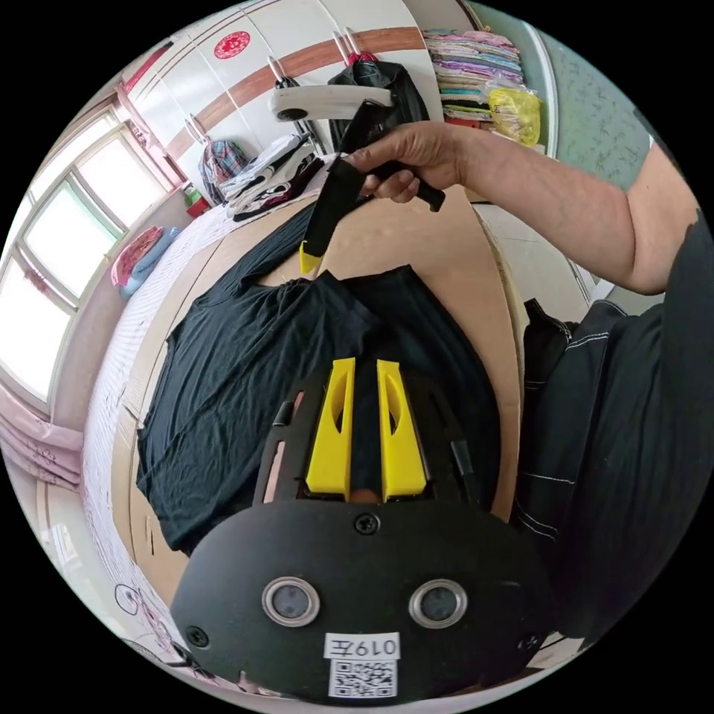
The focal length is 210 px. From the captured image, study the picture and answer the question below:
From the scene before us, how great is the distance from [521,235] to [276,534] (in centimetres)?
184.6

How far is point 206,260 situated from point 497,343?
0.932 metres

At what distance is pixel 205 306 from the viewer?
43.4 centimetres

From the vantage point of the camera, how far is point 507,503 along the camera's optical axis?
0.155 metres

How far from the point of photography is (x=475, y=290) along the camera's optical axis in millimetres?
251

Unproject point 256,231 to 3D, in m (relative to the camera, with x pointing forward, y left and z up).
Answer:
(0.536, 0.328, 0.405)

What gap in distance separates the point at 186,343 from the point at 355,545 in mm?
565

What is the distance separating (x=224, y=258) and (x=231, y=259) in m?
0.060

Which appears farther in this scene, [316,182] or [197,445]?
[316,182]

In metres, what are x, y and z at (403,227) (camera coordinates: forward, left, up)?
(0.340, -0.079, 0.247)

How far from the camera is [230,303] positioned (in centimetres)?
38.9

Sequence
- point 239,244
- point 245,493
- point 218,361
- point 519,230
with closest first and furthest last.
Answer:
point 245,493 < point 218,361 < point 239,244 < point 519,230

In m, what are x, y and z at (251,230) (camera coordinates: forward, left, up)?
(0.559, 0.361, 0.433)

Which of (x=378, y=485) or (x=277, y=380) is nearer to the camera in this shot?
(x=378, y=485)

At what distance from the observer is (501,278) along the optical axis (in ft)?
0.828

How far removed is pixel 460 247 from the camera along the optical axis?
289mm

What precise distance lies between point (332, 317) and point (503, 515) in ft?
1.020

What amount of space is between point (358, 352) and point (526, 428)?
22.2cm

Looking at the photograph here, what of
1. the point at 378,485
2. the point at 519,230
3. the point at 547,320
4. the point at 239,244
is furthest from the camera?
the point at 519,230

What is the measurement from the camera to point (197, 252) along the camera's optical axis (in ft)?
2.445

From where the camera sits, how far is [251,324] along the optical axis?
0.337 metres

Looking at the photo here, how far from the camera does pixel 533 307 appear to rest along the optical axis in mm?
250

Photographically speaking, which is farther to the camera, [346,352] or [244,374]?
[244,374]
